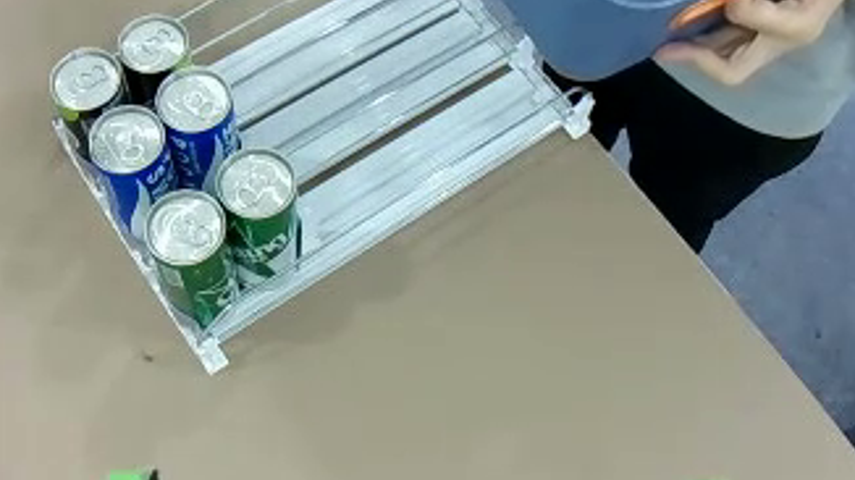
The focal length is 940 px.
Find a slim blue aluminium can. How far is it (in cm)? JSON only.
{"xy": [127, 140], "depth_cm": 59.8}
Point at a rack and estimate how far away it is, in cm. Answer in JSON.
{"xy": [365, 56], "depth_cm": 80.2}
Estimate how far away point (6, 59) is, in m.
0.78
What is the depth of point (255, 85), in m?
0.78
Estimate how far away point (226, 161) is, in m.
0.60
